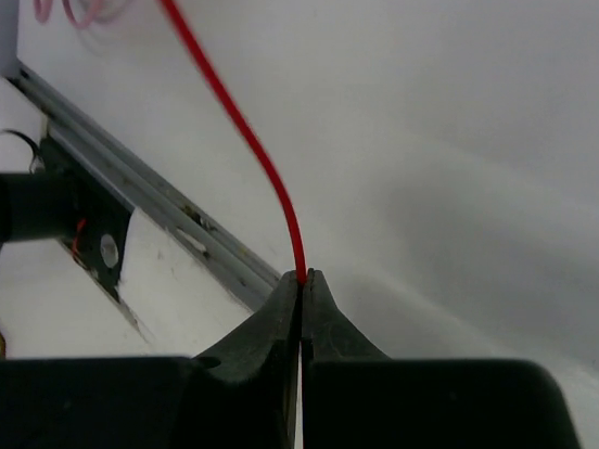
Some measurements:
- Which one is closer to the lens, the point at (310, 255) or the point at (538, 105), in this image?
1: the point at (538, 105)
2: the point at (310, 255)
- 1
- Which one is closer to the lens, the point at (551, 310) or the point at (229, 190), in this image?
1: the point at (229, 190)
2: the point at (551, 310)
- 2
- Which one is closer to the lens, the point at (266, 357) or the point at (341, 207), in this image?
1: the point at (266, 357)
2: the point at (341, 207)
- 1
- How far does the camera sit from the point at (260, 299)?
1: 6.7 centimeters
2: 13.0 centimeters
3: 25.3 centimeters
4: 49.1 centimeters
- 3
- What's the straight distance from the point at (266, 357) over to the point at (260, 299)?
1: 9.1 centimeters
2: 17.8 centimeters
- 2
